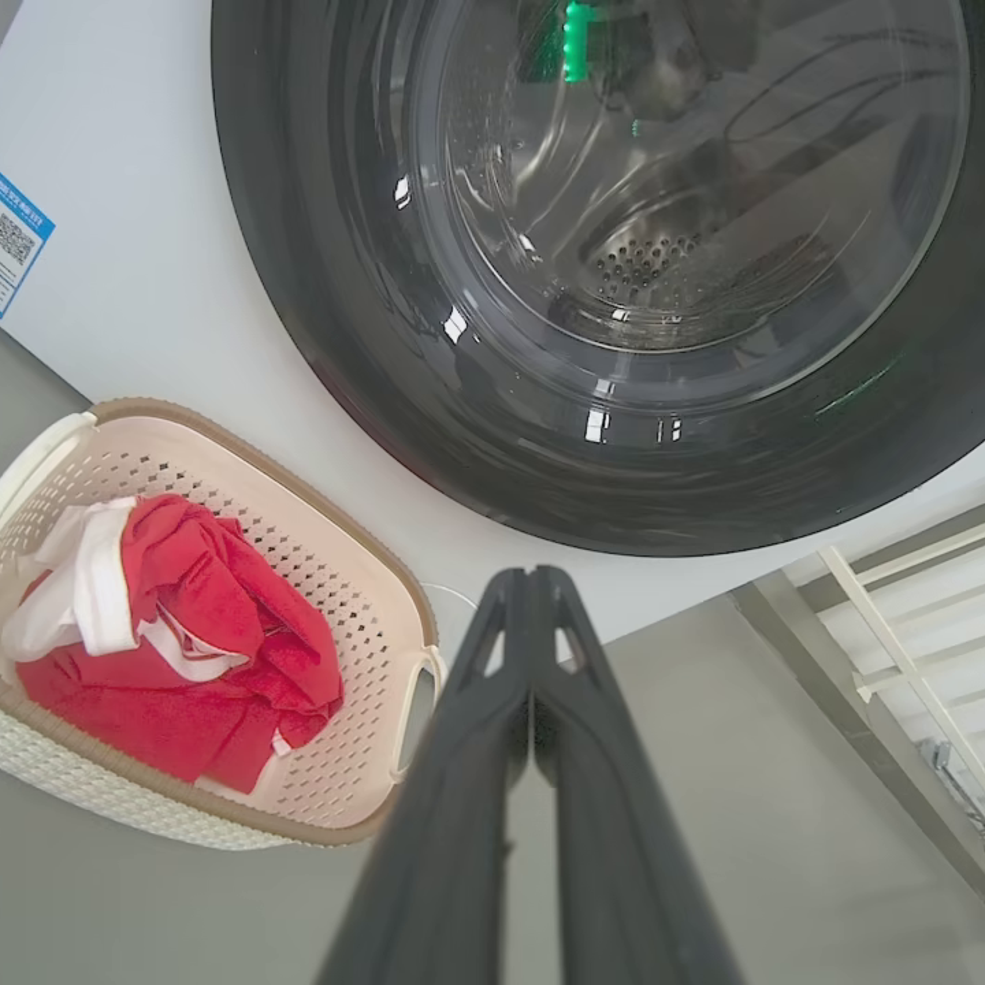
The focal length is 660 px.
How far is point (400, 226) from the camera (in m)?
0.419
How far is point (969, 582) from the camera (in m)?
1.598
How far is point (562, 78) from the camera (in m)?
0.395
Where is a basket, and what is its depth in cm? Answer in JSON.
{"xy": [330, 777], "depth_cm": 52.5}
